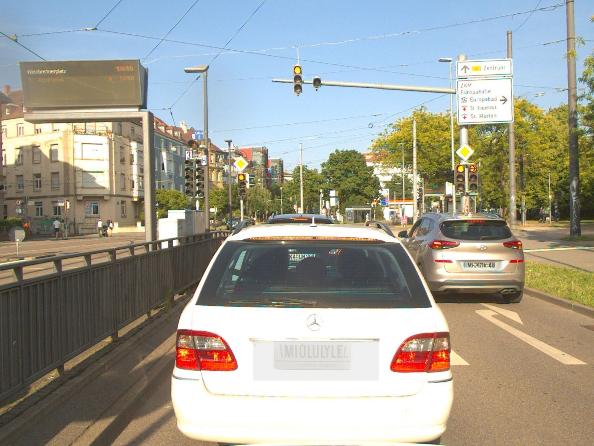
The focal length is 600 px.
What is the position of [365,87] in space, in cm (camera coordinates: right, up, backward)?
(218, 413, -1916)

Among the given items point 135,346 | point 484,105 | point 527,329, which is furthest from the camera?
point 484,105

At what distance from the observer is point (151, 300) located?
309 inches

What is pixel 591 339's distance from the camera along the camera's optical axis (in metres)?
7.75

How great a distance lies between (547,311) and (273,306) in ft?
26.5

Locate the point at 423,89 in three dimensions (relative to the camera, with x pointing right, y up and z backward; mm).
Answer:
(4078, 4102, -19114)

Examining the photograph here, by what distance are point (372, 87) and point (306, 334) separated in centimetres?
1674

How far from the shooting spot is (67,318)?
16.6ft

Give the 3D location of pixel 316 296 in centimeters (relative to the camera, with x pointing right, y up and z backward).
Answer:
(11, -38, -323)

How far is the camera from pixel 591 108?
869 inches

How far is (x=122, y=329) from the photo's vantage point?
21.4ft

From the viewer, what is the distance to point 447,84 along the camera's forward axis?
18753mm

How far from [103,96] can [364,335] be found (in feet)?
21.0

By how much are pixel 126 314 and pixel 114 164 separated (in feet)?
240

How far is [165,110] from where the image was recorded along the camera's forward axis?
952 inches

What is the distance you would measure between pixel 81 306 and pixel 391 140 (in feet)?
216

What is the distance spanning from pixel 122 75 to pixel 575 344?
22.7 feet

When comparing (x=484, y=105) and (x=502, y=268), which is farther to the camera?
(x=484, y=105)

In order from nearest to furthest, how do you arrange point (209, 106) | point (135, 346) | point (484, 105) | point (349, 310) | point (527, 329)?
1. point (349, 310)
2. point (135, 346)
3. point (527, 329)
4. point (209, 106)
5. point (484, 105)

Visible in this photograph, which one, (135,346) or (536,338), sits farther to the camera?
(536,338)

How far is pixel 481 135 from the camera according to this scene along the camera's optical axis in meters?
50.6

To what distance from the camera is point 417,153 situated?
71.0 metres
